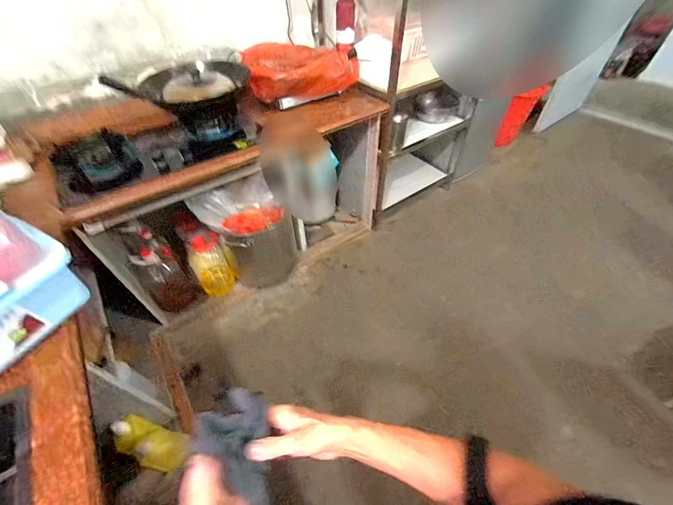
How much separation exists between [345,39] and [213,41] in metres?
0.618

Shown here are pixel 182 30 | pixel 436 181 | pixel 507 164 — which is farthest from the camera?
pixel 436 181

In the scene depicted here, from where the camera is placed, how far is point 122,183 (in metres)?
1.087

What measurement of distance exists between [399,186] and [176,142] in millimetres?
1614

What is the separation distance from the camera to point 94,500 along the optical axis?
43.2 centimetres

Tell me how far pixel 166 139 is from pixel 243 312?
85.7 cm

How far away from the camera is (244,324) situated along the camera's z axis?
151.7cm

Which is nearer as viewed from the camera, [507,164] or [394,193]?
[507,164]

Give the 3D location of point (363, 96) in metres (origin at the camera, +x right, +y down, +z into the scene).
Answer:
(0.129, -0.723, 1.365)

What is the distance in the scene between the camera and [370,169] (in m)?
1.645

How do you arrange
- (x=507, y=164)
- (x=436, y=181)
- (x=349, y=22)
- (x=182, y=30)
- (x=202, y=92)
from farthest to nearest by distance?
1. (x=436, y=181)
2. (x=507, y=164)
3. (x=349, y=22)
4. (x=182, y=30)
5. (x=202, y=92)

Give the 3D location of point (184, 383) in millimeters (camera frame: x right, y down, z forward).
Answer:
(-679, 589, 1319)

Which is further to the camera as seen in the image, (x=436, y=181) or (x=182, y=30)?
(x=436, y=181)

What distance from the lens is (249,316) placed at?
60.31 inches

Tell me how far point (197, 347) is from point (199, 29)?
140.3 centimetres

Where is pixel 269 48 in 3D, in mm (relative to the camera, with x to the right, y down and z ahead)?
(-288, -875, 1266)

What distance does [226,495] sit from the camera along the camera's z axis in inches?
12.36

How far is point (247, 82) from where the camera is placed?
115.9cm

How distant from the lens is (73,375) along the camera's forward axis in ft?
1.838

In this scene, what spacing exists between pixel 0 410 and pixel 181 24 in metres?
1.377

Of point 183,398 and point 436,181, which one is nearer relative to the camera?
point 183,398

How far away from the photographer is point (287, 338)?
1542mm

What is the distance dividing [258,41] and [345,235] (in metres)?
1.079
